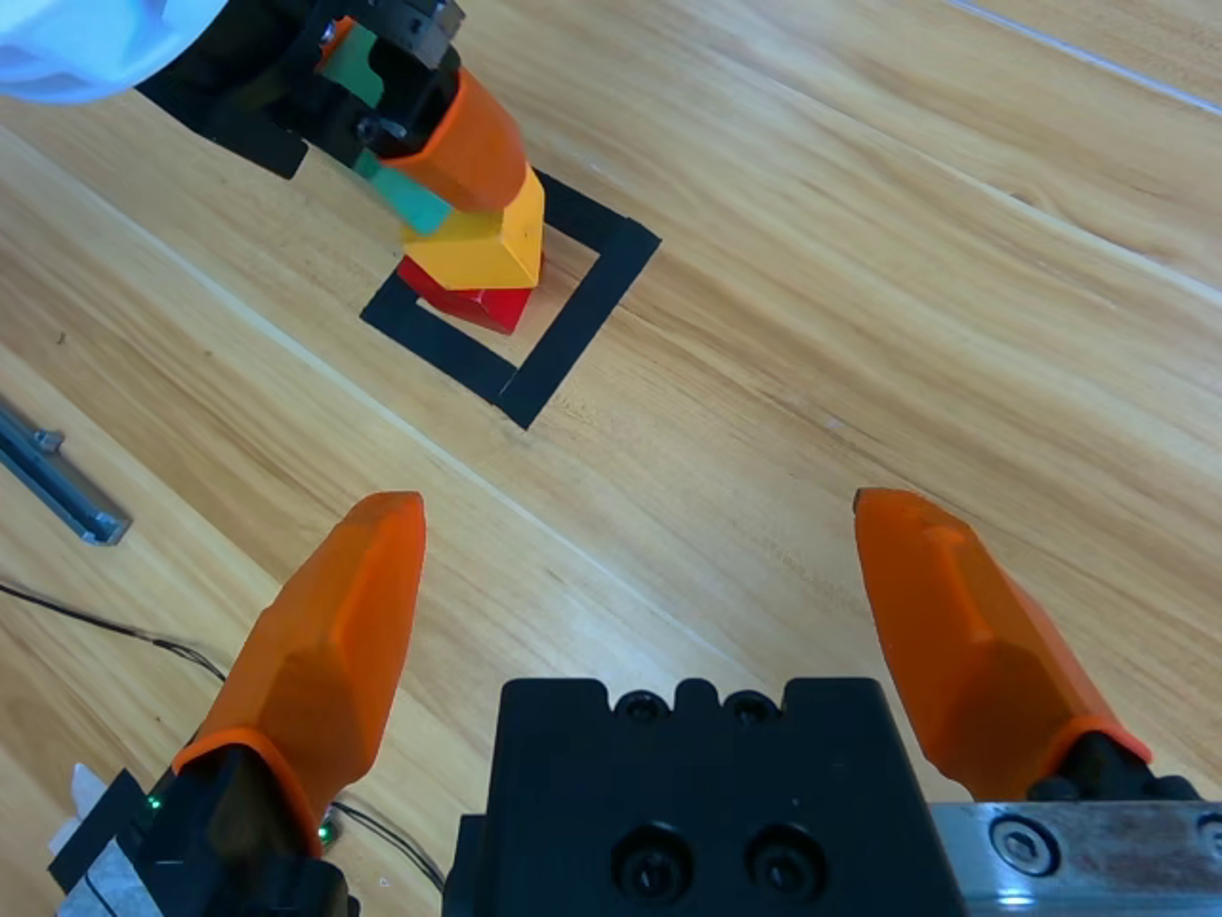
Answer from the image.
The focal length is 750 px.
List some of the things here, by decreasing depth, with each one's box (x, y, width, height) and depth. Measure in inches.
- black tape square: [361, 172, 300, 258]; 13.0 in
- red block: [397, 256, 136, 78]; 12.3 in
- yellow block: [403, 166, 141, 124]; 10.3 in

